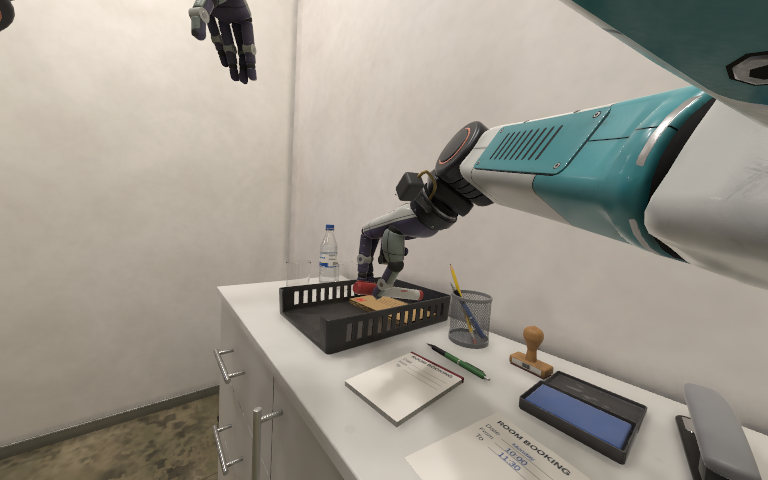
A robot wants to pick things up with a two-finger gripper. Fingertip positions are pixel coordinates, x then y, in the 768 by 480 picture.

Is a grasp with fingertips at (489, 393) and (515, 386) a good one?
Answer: No

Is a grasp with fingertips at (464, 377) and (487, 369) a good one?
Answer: Yes

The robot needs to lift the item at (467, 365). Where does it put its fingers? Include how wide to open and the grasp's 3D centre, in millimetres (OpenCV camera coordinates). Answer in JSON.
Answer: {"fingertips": [[453, 372], [480, 365]], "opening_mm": 60, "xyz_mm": [140, 215, 459]}

